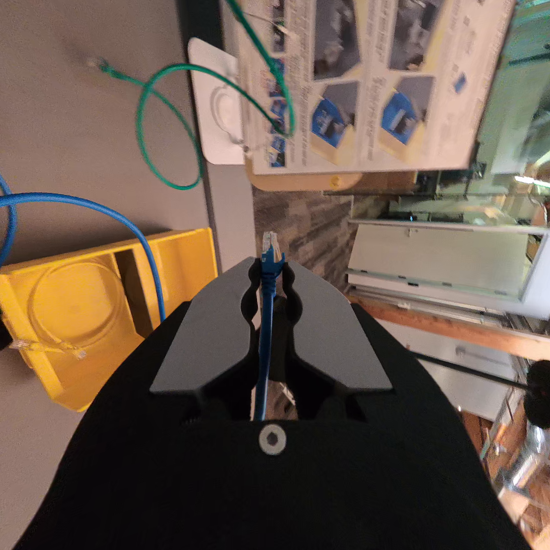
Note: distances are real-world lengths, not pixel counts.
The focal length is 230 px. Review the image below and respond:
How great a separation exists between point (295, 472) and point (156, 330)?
62mm

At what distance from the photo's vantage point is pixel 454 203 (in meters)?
4.68

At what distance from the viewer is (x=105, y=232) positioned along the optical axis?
404 millimetres

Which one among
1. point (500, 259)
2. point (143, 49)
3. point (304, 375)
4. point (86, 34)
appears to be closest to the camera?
point (304, 375)

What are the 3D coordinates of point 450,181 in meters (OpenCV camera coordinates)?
(3.714, -1.990, 4.982)

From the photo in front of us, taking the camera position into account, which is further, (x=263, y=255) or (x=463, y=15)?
(x=463, y=15)

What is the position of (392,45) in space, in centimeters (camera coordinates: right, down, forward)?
(18.0, -35.5, 36.4)

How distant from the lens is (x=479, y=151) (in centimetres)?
484.6

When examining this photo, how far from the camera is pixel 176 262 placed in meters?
0.53

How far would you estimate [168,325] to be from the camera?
0.280 ft

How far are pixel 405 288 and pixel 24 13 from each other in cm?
439.0

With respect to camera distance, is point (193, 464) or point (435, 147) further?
point (435, 147)

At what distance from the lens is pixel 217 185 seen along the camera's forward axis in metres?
0.58

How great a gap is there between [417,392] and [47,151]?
0.49 m

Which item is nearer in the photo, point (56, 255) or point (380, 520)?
point (380, 520)

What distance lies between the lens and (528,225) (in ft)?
9.54

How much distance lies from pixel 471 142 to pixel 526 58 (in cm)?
683.0

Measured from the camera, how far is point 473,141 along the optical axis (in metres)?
0.45

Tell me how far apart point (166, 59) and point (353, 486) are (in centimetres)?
62.0

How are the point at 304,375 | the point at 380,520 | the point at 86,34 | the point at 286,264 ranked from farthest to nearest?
the point at 86,34 → the point at 286,264 → the point at 304,375 → the point at 380,520

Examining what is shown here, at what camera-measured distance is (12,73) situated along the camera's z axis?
28.9 cm

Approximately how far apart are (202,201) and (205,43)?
30.9cm

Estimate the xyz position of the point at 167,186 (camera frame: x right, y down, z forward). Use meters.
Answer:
(-0.221, -0.180, 0.479)
